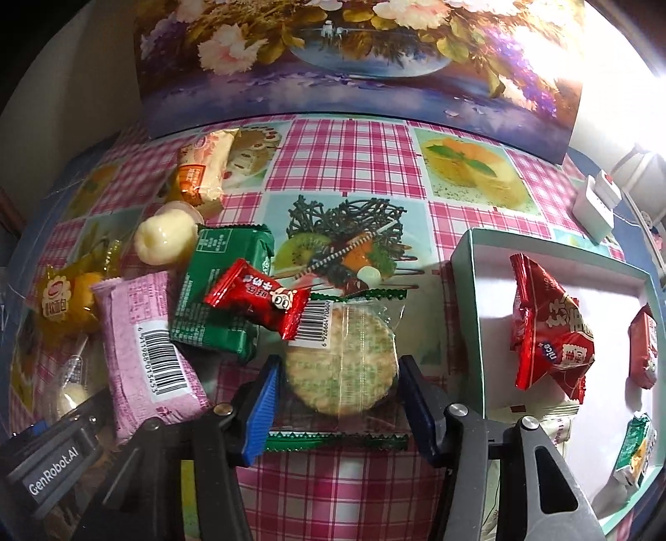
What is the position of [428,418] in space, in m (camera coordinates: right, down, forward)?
(0.029, 0.041, 0.071)

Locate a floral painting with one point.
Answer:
[358, 58]

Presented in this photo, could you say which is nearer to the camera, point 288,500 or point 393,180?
point 288,500

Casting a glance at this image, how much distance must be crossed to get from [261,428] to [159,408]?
54 mm

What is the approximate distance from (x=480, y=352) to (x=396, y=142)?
0.202 meters

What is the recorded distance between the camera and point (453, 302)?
0.453 feet

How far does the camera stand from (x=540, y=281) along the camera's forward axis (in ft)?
0.330

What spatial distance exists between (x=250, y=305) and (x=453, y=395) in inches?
4.32

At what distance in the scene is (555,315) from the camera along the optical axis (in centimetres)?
9.2

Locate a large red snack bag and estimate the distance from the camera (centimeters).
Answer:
[550,333], 9.0 centimeters

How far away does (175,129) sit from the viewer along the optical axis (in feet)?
0.782

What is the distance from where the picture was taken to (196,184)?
0.142 metres

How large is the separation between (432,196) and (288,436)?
181mm

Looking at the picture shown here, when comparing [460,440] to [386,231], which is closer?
[460,440]

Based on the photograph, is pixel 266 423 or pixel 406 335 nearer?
pixel 266 423

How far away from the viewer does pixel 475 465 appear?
4.8 cm

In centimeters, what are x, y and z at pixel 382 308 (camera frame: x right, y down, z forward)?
(2.3, 0.8, 13.2)

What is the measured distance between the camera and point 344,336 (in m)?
0.108

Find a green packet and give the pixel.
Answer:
[202, 285]

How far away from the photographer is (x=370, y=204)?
0.553 ft

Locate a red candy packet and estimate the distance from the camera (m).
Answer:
(258, 300), 0.106 m

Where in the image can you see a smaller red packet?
[643,350]

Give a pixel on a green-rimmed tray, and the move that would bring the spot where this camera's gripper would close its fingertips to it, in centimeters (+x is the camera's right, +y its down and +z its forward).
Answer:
(470,316), offset (6.2, -2.5, -1.9)
